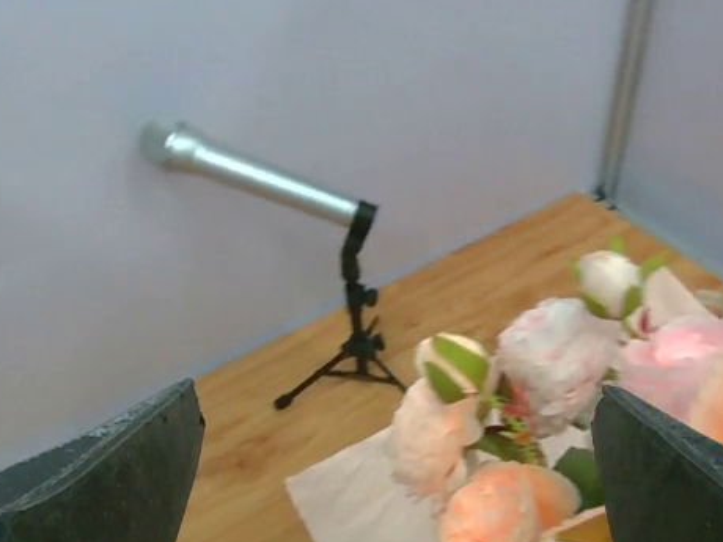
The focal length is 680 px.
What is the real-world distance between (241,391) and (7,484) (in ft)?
2.522

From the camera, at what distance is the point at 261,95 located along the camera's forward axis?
0.724 metres

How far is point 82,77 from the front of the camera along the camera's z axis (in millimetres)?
626

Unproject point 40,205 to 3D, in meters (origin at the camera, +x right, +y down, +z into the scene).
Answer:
(-0.301, -0.061, 0.663)

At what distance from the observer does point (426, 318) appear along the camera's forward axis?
2.992 feet

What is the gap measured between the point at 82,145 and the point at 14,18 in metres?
0.120

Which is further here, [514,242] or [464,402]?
[514,242]

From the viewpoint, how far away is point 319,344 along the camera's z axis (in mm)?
891

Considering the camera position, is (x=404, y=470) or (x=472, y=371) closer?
(x=472, y=371)

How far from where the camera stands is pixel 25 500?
0.083 meters

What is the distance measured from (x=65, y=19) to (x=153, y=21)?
73 mm

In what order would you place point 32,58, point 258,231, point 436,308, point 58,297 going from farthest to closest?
1. point 436,308
2. point 258,231
3. point 58,297
4. point 32,58

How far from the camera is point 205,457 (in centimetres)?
77.3

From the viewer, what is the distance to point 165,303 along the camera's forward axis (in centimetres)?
79.6

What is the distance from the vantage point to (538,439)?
0.961 feet

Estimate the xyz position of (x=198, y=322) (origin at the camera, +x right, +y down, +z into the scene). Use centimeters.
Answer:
(-19.6, 6.4, 83.7)

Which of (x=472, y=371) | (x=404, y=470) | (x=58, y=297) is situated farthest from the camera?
(x=58, y=297)

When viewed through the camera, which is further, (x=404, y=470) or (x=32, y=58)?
(x=32, y=58)

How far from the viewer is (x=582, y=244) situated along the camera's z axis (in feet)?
3.284

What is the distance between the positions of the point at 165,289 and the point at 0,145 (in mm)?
232

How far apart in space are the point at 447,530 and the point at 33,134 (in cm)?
53.1

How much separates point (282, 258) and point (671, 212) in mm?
615

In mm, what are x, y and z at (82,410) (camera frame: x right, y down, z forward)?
(-328, 166, 811)
